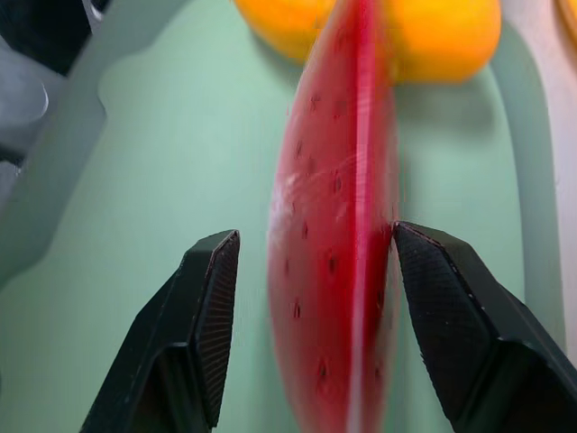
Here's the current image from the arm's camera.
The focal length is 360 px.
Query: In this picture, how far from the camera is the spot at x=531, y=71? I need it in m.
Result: 0.181
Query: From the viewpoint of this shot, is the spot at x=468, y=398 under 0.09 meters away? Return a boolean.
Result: true
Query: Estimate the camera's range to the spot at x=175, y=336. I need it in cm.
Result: 6.2
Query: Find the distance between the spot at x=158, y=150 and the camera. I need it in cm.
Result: 14.7
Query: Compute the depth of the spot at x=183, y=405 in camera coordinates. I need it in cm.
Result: 6.3
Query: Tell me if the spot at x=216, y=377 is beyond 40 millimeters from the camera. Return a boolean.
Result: true
